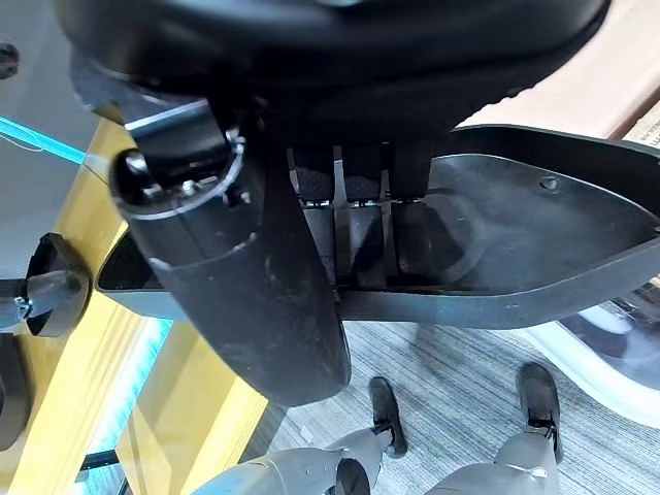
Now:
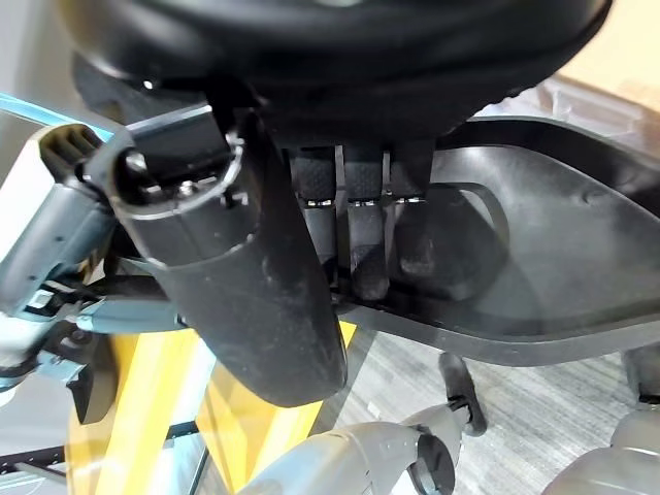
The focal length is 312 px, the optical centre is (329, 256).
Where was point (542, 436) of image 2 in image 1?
[453, 457]
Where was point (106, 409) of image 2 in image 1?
[15, 437]
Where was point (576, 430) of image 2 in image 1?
[480, 451]
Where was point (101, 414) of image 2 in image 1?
[10, 441]
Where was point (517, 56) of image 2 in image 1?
on the gripper
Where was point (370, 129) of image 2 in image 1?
on the gripper
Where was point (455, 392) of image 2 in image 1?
[381, 416]
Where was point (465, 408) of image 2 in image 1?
[388, 432]
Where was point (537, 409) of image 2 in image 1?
[449, 431]
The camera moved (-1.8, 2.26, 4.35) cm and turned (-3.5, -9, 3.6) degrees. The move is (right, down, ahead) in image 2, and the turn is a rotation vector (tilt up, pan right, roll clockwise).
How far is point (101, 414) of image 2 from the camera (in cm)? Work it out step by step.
Match in image 1: (10, 441)
Lens distortion: too large to triangulate
Depth by eye ≈ 55.4 cm
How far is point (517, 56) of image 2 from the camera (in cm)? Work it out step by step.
Match in image 1: it moves with the camera, so can't triangulate
Depth by eye ≈ 4.7 cm
